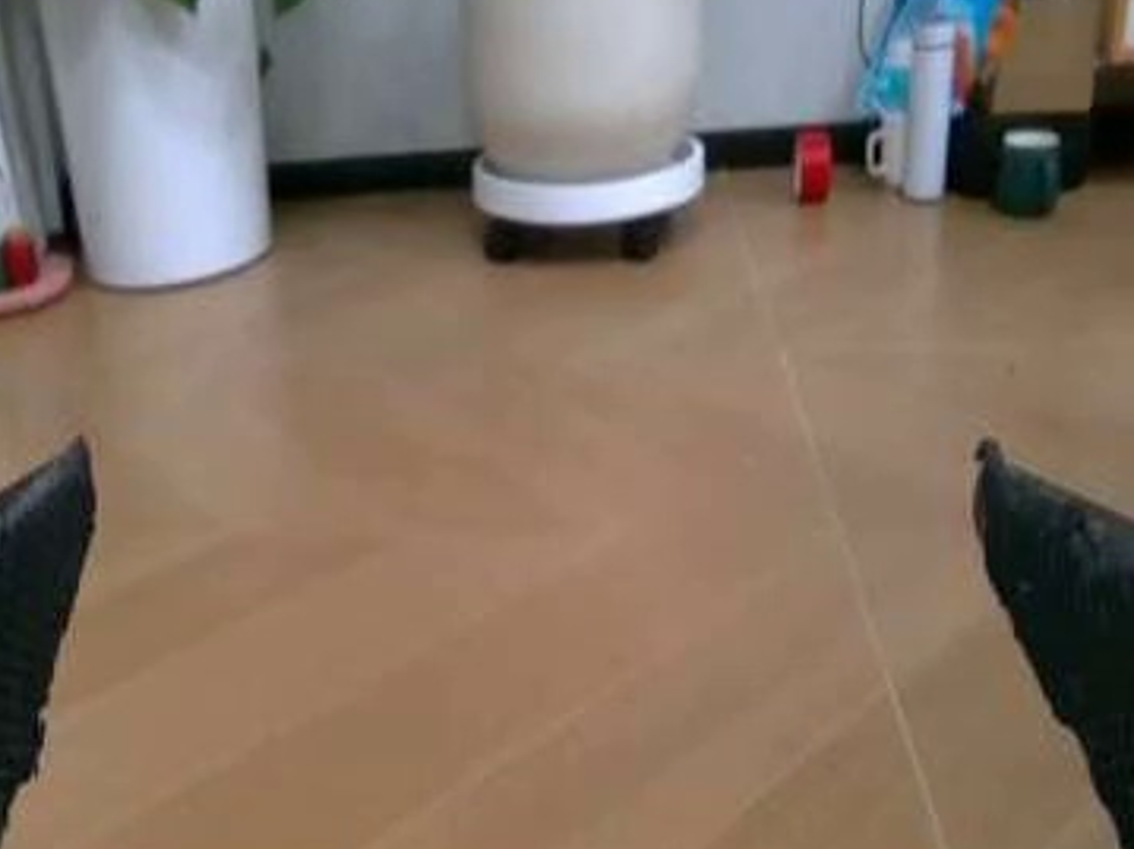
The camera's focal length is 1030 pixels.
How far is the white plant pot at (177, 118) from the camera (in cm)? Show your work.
True size ~ 34.3 cm
Opposite edges: (63, 132), (261, 109)
Apparent size = sqrt((261 - 63)**2 + (132 - 109)**2) = 199 px
Distance = focal length * true size / apparent size = 1030 * 34.3 / 199 = 177.5 cm
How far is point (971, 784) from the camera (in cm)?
70.8
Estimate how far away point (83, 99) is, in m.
1.74
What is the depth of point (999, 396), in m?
1.16
